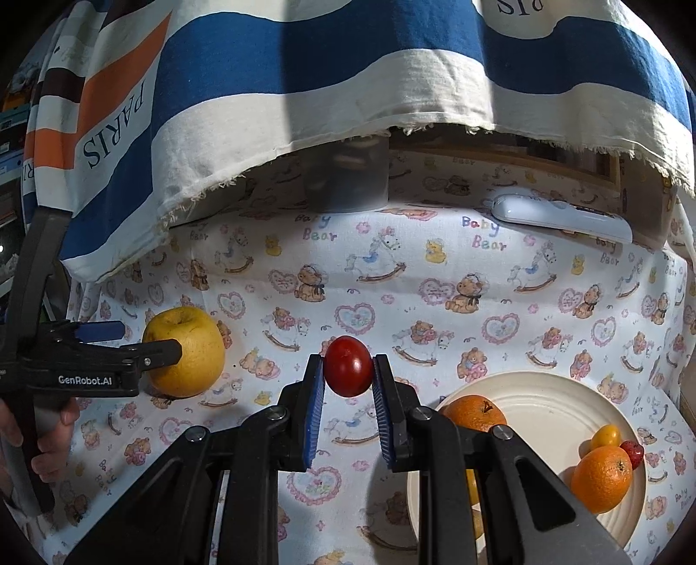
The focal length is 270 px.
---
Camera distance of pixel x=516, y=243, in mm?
174 millimetres
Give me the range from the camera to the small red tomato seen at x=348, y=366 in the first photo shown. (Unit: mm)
110 millimetres
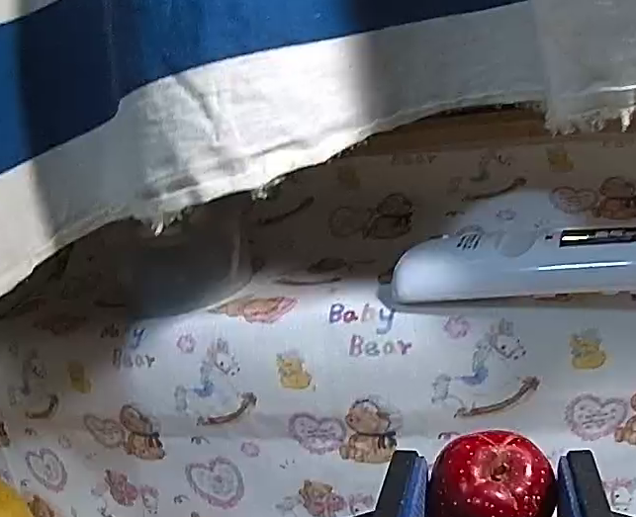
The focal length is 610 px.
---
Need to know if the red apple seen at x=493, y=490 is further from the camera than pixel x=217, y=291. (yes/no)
No
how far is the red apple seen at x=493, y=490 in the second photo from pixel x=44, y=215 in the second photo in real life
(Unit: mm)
232 millimetres
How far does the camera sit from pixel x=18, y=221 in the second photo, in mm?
248 millimetres
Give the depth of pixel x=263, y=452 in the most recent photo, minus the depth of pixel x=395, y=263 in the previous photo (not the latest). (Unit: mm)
98 millimetres
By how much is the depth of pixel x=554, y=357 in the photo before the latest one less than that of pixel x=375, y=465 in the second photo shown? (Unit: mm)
81 millimetres
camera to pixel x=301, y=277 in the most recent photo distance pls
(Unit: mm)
331 millimetres
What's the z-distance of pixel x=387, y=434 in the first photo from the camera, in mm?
74 millimetres
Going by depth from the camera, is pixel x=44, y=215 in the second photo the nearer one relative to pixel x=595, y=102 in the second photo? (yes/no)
No
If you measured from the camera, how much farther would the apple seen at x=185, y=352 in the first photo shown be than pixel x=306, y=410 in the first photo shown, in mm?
109 millimetres
